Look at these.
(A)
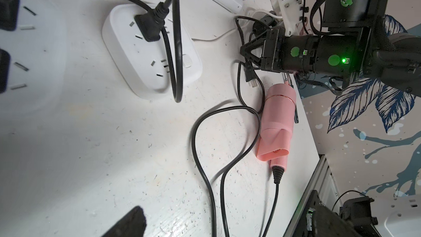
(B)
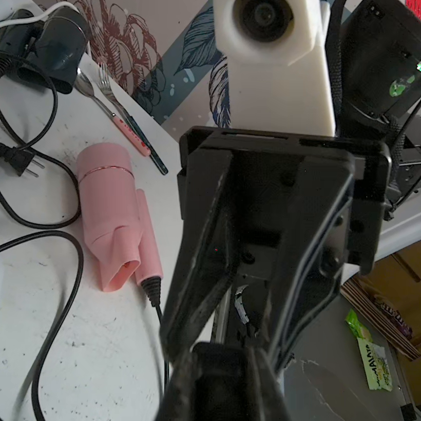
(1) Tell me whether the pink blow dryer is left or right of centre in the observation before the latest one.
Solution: Right.
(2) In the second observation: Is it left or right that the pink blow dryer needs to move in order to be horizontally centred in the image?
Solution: Right.
